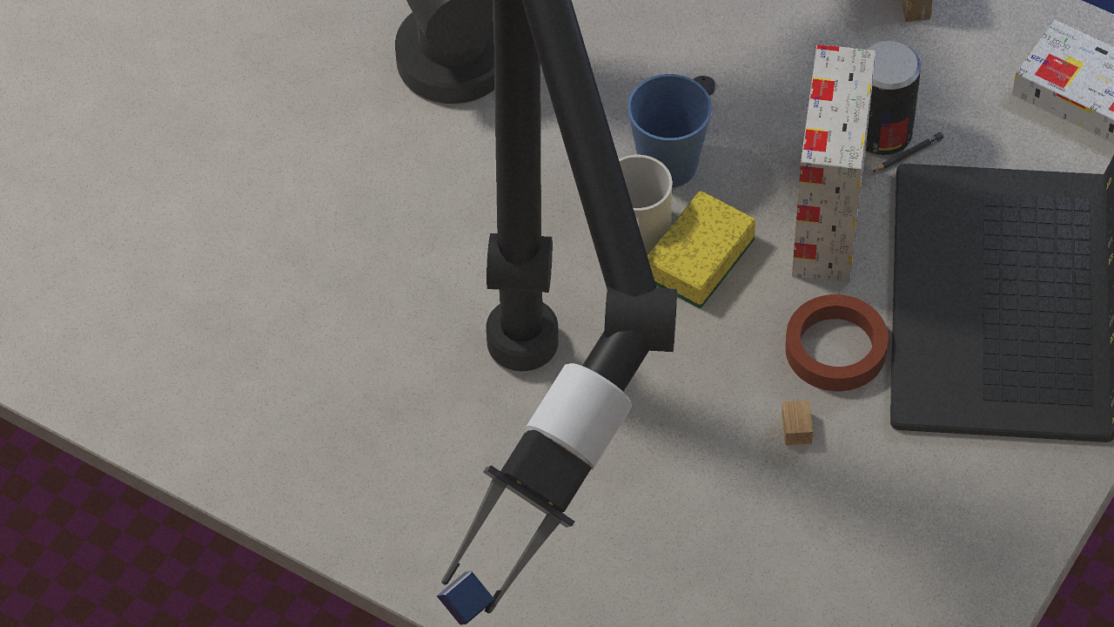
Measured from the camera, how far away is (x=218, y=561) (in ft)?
13.900

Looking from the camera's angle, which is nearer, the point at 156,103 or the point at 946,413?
the point at 946,413

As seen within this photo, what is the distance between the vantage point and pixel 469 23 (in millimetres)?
3514

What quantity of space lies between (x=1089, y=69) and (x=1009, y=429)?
0.462m

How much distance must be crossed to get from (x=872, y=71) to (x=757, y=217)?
0.231 m

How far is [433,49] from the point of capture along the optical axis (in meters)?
3.574

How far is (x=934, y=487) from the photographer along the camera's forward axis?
3.319 m

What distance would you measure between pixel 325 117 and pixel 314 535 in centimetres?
53.0

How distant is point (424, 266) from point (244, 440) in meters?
0.281

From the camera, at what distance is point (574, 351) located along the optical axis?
3.418m

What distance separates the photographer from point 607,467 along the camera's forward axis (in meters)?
3.337

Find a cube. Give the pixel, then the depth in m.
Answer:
(466, 597), 2.853 m

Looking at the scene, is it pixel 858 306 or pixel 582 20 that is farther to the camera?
pixel 582 20

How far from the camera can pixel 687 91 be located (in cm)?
350.4

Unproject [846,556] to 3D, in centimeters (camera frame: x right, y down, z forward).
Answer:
(28.8, 24.1, 327.4)

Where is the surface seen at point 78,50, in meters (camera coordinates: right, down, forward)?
(-0.531, -0.292, 3.656)

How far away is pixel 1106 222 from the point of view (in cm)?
348.3

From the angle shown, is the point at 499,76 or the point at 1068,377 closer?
the point at 499,76
